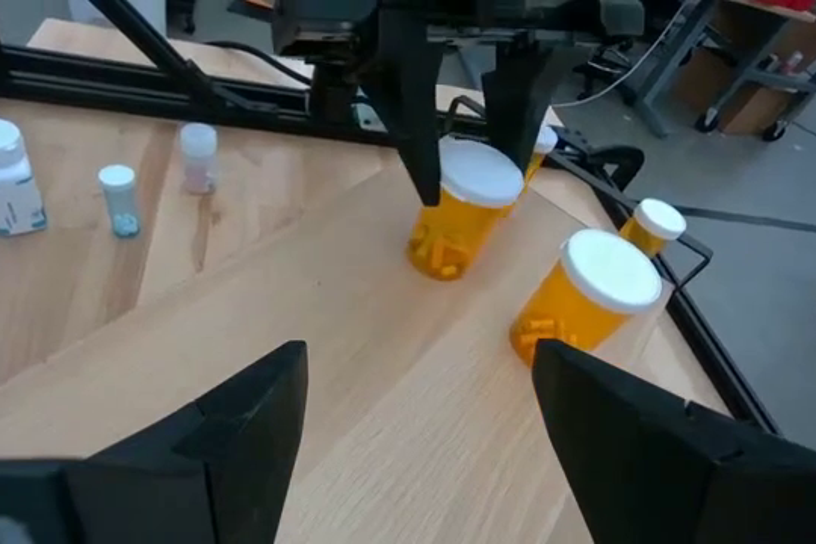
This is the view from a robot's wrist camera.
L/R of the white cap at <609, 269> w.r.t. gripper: right
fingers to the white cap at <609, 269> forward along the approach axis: 0.104 m
